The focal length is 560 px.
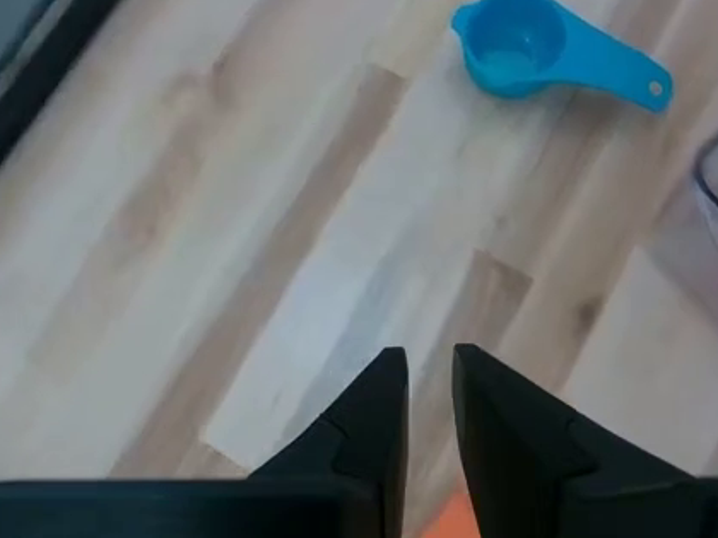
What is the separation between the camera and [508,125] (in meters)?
0.361

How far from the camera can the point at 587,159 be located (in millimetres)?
350

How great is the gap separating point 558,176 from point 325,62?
0.579ft

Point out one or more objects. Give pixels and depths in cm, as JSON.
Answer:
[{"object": "light blue cup", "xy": [518, 55], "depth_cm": 35.4}]

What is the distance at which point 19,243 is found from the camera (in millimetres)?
381

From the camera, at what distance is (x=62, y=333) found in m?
0.363

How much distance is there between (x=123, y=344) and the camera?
35.7 cm

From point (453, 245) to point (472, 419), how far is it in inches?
10.43

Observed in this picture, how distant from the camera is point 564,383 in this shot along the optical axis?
32.1 cm

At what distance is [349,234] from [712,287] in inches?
8.77

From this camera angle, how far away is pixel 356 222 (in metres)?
0.358

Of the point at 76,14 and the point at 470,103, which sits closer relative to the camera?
the point at 470,103

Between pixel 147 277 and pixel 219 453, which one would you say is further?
pixel 147 277

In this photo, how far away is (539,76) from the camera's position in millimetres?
330

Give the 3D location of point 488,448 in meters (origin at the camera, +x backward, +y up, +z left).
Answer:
(-0.081, -0.027, -0.019)

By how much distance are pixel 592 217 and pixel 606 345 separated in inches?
3.15

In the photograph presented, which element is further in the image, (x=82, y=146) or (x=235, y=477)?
(x=82, y=146)

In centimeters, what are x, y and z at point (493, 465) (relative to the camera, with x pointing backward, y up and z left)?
(-7.8, -2.8, -1.9)
